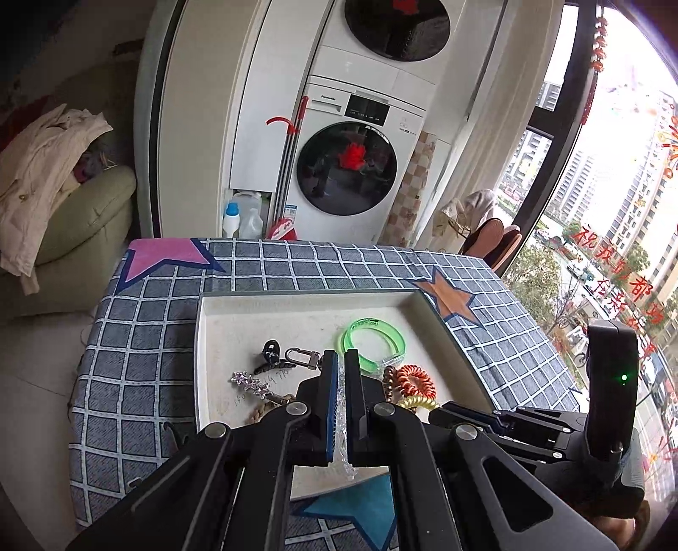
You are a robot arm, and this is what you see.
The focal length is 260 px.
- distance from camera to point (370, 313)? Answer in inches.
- 13.9 in
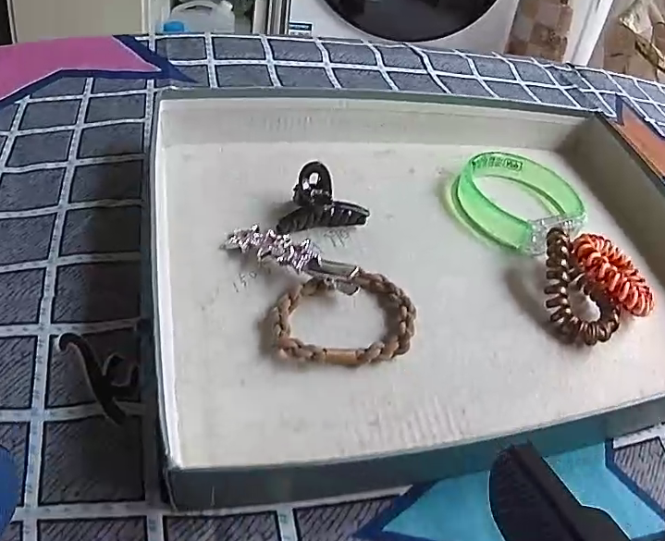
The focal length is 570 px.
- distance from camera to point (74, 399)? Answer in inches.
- 7.6 in
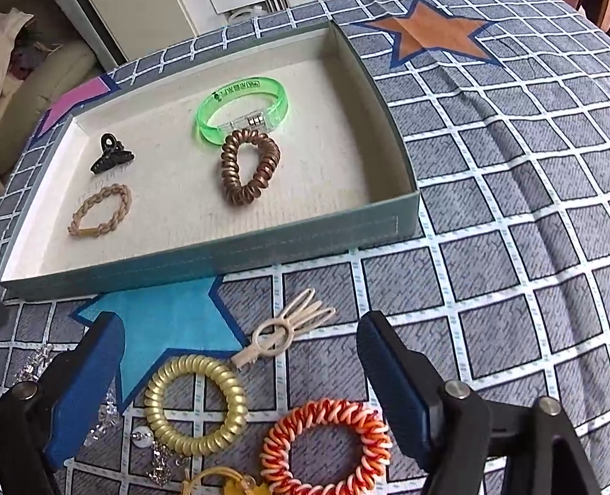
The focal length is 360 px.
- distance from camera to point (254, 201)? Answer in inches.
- 8.9 in
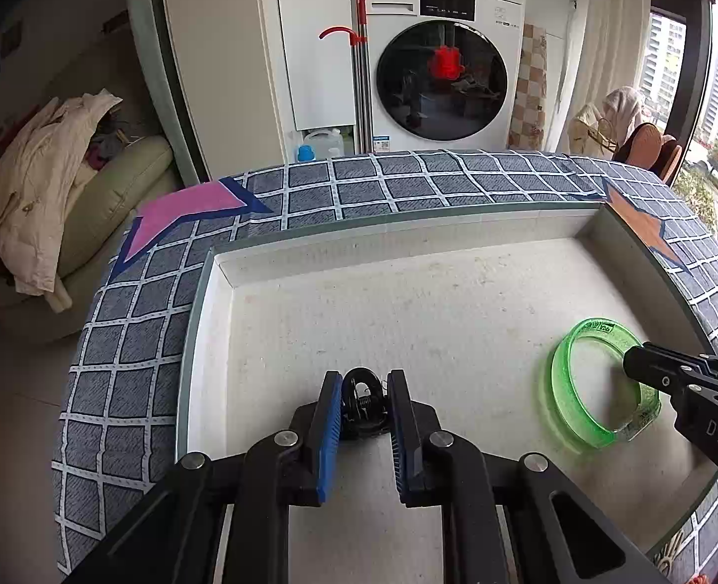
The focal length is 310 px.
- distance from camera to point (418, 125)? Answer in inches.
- 40.8 in
